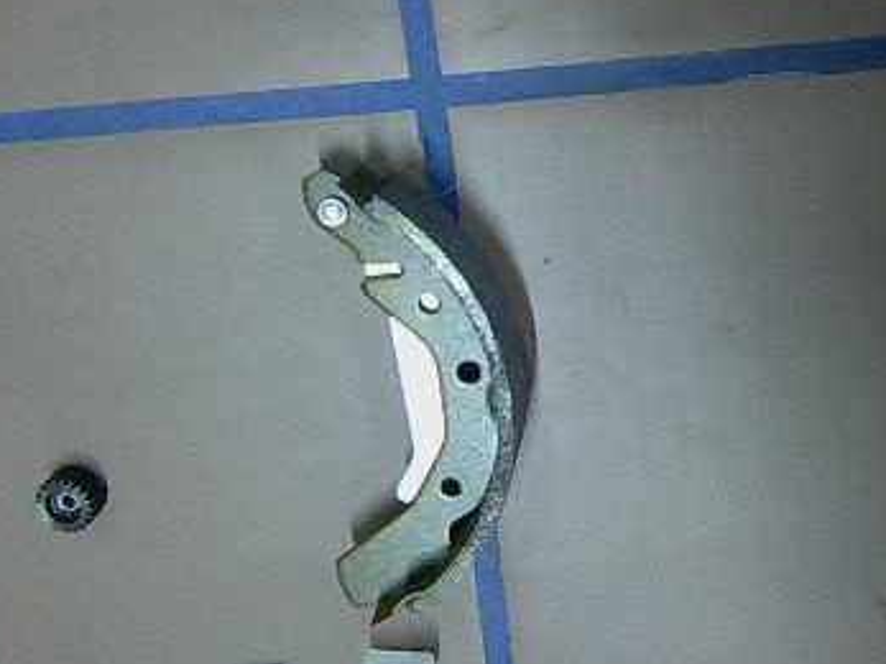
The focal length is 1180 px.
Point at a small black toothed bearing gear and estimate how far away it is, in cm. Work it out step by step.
Position in the image: (70, 499)
Opposite edges: (47, 522), (95, 473)
Span in pixels = √((95 - 47)² + (522 - 473)²) = 69 px
Physical span ≈ 2.4 cm
Depth = focal length · physical span / span in pixels = 1180 · 2.4 / 69 = 41.0 cm
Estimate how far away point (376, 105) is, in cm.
37.3
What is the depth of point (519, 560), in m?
0.419
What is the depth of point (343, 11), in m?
0.365
